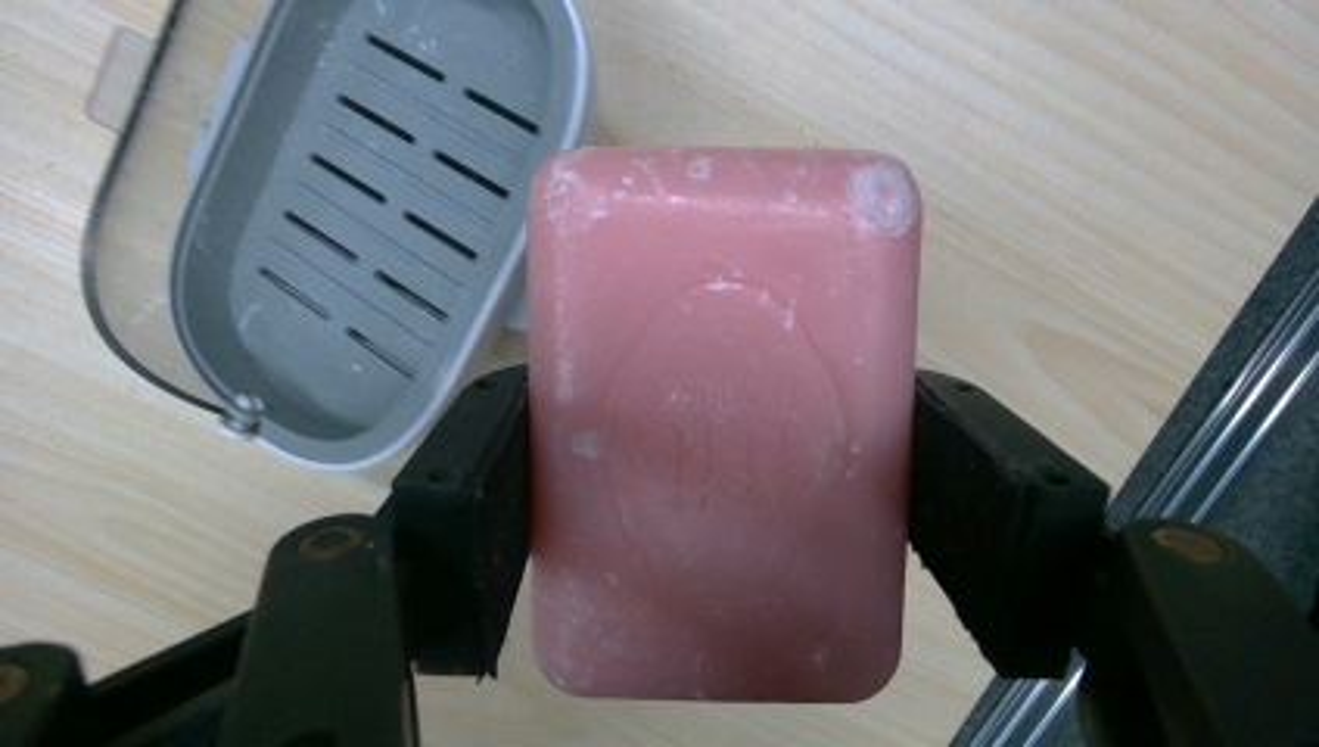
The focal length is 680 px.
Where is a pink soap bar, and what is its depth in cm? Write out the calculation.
Location: (726, 259)
Endpoints: (724, 150), (724, 698)
Apparent size = 698 - 150 = 548 px
Physical size ≈ 6.8 cm
Depth = focal length · physical size / apparent size = 680 · 6.8 / 548 = 8.4 cm
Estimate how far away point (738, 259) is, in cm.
7.8
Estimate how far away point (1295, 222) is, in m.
0.21
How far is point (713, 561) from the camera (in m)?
0.08
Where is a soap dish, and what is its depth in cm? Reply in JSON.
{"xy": [387, 116], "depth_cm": 16.9}
